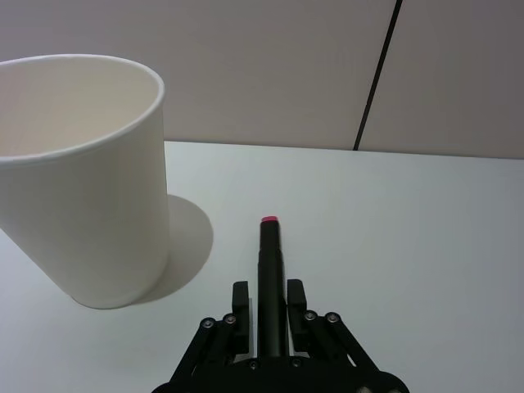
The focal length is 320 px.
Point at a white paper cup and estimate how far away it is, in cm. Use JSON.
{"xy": [84, 194], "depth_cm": 12.0}
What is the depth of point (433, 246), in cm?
23.3
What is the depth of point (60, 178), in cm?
11.0
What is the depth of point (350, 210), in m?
0.255
